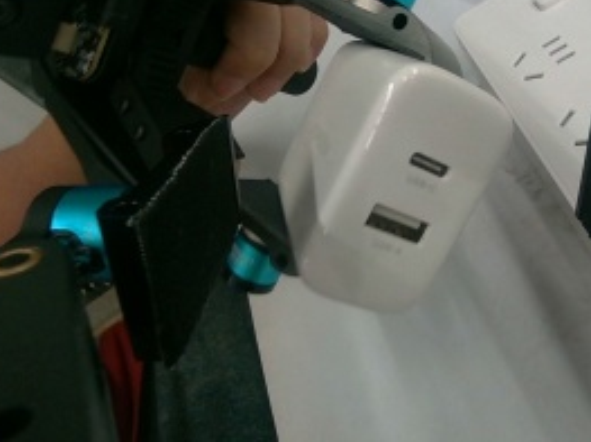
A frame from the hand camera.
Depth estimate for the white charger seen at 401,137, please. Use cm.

~10.9 cm

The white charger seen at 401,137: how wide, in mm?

~51 mm

